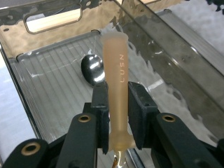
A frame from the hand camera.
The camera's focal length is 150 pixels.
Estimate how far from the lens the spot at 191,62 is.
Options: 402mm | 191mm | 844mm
191mm
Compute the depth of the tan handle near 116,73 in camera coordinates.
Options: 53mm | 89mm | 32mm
89mm
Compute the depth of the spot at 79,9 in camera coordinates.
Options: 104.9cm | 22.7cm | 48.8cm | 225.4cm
22.7cm
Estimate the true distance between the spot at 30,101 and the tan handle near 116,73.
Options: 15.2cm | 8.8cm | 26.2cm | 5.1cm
15.2cm
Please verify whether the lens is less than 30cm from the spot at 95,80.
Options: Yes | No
Yes
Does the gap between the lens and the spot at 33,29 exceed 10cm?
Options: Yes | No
Yes
